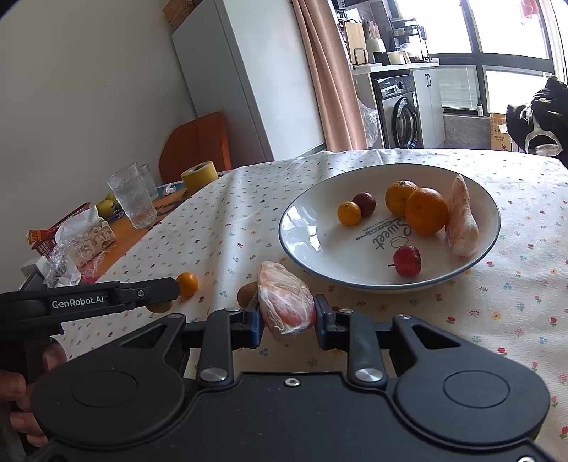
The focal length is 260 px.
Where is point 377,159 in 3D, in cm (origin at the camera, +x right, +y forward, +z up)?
(15.0, 43.6, 13.1)

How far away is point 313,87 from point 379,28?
6.226ft

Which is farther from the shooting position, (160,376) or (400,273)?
(400,273)

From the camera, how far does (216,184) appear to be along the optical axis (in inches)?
20.92

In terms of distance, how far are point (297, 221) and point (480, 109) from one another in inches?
107.15

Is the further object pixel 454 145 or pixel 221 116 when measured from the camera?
pixel 454 145

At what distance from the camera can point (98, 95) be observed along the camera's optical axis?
0.894m

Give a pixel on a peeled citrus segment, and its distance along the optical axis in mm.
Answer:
(284, 302), 120 mm

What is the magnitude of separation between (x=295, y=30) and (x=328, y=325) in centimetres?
129.2

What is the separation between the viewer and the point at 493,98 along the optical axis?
1745 mm

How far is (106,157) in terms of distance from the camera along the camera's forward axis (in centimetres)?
101.3

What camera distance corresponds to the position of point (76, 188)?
3.050 feet

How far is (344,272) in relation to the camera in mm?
220

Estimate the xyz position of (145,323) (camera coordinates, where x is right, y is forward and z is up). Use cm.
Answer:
(-15.3, 23.5, -9.3)

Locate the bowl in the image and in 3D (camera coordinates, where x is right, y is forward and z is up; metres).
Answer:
(490, 227), at (0.158, 0.168, 0.005)

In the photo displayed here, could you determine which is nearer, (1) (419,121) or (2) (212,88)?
(2) (212,88)

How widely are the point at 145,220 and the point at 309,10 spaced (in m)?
1.170

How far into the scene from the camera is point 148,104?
3.598 feet

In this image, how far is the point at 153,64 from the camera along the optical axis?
40.71 inches
